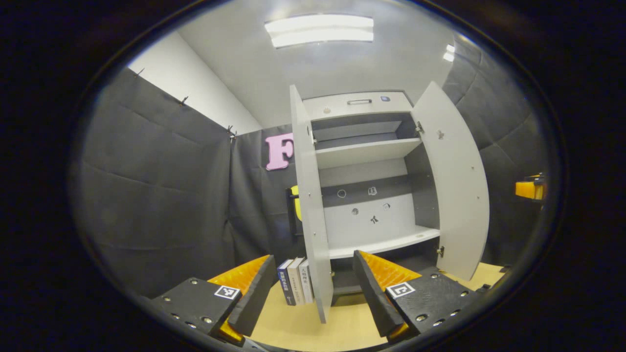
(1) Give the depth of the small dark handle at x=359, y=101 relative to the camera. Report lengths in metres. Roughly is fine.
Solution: Looks like 0.60 m.
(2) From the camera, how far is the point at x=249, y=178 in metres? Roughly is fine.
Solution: About 1.00 m from the camera.
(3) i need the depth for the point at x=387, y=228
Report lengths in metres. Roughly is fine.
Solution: The point at x=387, y=228 sits about 0.71 m away.
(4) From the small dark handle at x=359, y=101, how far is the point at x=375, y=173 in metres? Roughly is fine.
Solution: Around 0.42 m.
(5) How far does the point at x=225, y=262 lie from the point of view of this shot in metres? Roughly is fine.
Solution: I'd say 0.83 m.
